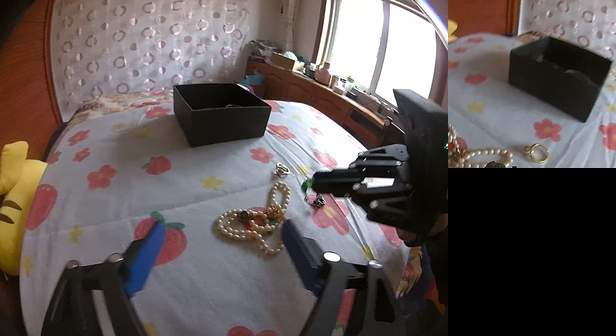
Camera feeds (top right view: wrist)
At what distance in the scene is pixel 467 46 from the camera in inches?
15.23

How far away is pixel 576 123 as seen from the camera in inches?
8.31

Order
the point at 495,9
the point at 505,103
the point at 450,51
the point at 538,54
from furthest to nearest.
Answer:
1. the point at 495,9
2. the point at 450,51
3. the point at 538,54
4. the point at 505,103

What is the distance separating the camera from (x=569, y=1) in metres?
1.897

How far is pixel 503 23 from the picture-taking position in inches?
50.71

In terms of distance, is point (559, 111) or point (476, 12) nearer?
point (559, 111)

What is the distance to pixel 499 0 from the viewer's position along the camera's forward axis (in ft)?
3.749

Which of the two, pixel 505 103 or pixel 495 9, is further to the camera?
pixel 495 9

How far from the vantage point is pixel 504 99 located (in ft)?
0.749

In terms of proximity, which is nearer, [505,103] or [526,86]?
[505,103]

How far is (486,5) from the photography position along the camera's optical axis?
3.521 ft

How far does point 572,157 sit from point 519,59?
0.139 meters

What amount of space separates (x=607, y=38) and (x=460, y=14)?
159.7 cm

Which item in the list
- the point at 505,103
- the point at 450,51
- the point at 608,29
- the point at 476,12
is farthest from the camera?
the point at 608,29

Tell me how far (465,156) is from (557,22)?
7.145 ft

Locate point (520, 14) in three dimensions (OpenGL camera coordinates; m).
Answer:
(-0.119, 0.994, -2.284)

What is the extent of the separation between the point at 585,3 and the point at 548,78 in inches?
77.63

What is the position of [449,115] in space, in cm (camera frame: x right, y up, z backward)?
(-10.0, -3.5, -18.7)

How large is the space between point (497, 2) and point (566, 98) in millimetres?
1149

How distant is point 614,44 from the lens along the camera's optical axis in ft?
5.969

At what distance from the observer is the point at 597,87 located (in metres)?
0.185

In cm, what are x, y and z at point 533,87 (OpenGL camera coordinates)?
(0.2, -0.4, -23.6)

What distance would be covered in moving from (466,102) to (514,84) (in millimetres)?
76
